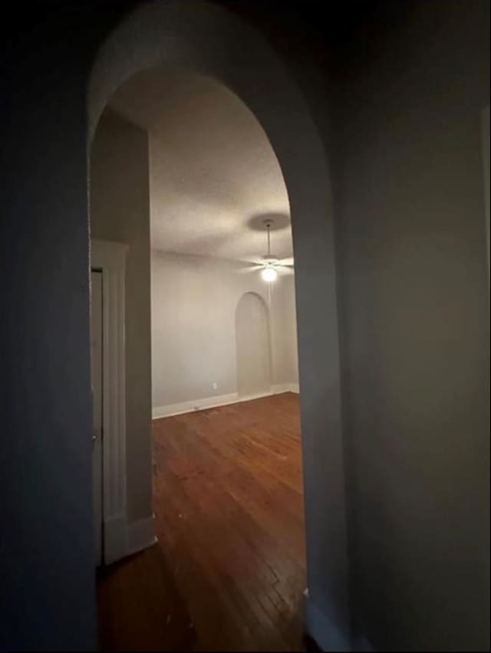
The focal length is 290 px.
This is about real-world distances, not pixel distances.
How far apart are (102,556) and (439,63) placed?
6.15ft

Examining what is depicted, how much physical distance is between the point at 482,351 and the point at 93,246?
1596 mm

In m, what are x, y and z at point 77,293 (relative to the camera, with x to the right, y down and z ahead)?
(-0.34, -0.07, 0.59)

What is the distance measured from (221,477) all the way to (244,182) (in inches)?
105

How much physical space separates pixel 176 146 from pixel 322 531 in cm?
240

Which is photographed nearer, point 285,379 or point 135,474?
point 135,474

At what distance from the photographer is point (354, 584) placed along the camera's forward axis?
0.68 meters

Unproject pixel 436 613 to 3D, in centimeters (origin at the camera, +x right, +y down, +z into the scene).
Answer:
(36, 54, 54)

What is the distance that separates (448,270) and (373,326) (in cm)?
18

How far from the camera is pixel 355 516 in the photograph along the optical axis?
0.71 meters

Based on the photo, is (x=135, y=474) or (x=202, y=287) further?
(x=202, y=287)

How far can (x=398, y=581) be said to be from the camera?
0.60 meters

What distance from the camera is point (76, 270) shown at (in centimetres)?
59

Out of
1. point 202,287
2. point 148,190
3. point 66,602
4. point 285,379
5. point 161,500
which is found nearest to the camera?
point 66,602

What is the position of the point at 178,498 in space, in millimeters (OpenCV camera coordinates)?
(-489, 1256, 2100)

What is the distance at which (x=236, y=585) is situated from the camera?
0.71 m

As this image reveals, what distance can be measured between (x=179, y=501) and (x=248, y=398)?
404cm

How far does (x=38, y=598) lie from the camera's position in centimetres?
54

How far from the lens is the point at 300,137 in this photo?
808mm

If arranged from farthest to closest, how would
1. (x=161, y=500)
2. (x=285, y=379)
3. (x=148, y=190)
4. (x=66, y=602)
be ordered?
(x=285, y=379) → (x=161, y=500) → (x=148, y=190) → (x=66, y=602)

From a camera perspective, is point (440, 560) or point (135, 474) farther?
point (135, 474)

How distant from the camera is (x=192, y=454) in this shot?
3.19 m

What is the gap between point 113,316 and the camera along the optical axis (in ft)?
5.14
